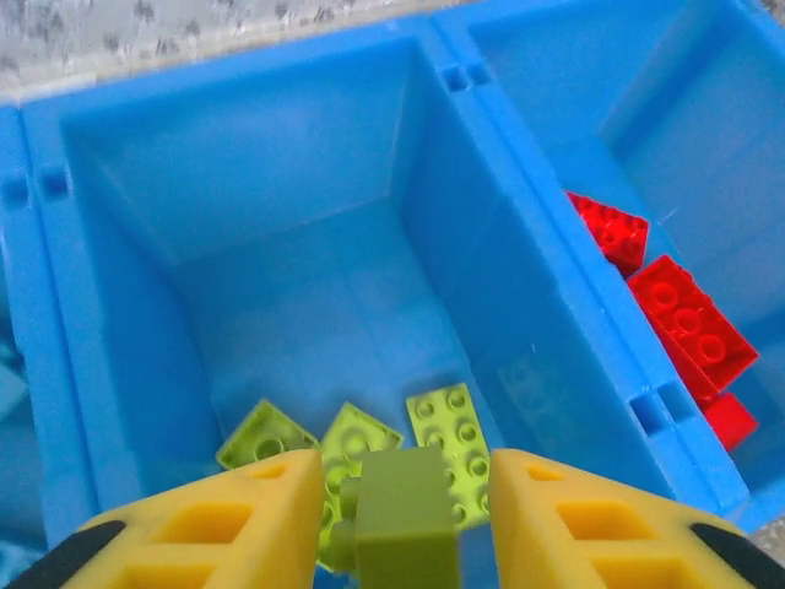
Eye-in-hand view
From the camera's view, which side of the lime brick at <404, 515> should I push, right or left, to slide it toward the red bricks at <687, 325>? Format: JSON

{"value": "left"}

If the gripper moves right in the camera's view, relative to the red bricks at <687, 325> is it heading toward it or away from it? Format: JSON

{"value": "toward it"}

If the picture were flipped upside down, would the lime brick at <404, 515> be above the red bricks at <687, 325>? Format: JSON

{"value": "yes"}

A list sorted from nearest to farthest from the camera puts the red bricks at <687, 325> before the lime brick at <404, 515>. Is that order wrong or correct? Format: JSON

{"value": "wrong"}

